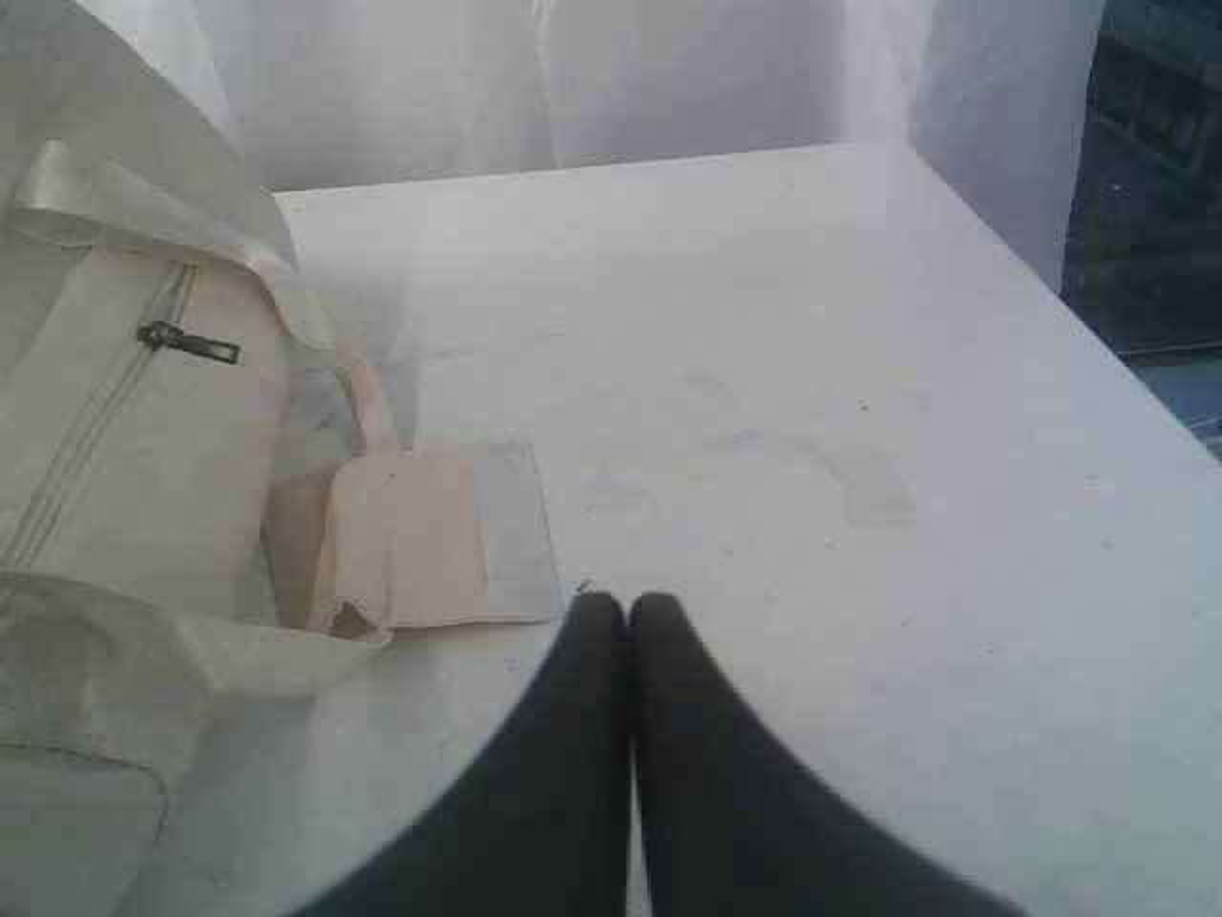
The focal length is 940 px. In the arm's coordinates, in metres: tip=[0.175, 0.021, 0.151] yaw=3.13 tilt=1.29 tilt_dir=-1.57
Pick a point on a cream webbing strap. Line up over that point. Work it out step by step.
Cream webbing strap: at (73, 201)
Spot straight below the gripper: below the picture
Error right in the picture: about -0.148 m
Error up in the picture: about 0.171 m
Picture right, in the arm's axes = (cos(yaw), sin(yaw)) = (cos(3.13), sin(3.13)) = (-1.000, 0.012)
Picture up, in the arm's axes = (-sin(yaw), cos(yaw)) = (-0.012, -1.000)
Move = error right * picture right + error up * picture up = -0.148 * (-1.000, 0.012) + 0.171 * (-0.012, -1.000) = (0.146, -0.173) m
Goal = tip + move = (0.175, 0.021) + (0.146, -0.173) = (0.321, -0.152) m
Length of the move = sqrt(0.146^2 + (-0.173)^2) = 0.226 m
Already lined up (within 0.02 m)? 0.226 >= 0.02, so no
